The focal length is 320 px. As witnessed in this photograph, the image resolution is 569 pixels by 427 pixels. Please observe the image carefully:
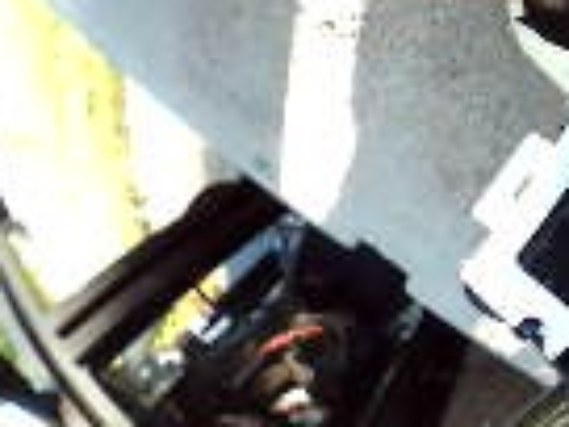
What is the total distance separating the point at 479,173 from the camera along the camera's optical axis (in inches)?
4.13

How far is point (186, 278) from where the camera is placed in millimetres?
265

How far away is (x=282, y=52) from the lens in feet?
0.452

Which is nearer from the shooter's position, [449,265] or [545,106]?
[545,106]

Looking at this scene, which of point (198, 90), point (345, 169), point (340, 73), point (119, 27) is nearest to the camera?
point (340, 73)

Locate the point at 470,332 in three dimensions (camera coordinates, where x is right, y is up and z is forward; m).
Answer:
(0.104, -0.071, 0.155)

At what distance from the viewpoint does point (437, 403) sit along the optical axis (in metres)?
0.214

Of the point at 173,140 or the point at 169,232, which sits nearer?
the point at 169,232

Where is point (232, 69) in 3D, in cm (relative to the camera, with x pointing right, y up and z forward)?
(-3.1, 7.5, 16.5)

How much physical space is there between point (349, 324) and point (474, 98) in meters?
0.329

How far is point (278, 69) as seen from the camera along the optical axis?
0.474ft

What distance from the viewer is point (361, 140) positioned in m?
0.135

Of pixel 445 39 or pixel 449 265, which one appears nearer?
pixel 445 39

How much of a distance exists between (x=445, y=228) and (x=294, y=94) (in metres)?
0.093

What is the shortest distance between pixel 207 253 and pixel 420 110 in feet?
0.715

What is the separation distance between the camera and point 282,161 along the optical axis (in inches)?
7.02

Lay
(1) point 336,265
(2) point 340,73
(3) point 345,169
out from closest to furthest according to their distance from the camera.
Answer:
(2) point 340,73 → (3) point 345,169 → (1) point 336,265

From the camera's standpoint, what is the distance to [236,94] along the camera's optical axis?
0.174 metres

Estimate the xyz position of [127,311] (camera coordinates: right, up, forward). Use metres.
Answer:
(-0.118, -0.069, 0.227)

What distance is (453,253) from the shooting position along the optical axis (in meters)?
0.133

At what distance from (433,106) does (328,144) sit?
56 millimetres

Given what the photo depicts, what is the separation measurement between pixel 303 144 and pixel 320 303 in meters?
0.261

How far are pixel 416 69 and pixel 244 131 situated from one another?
0.109 m
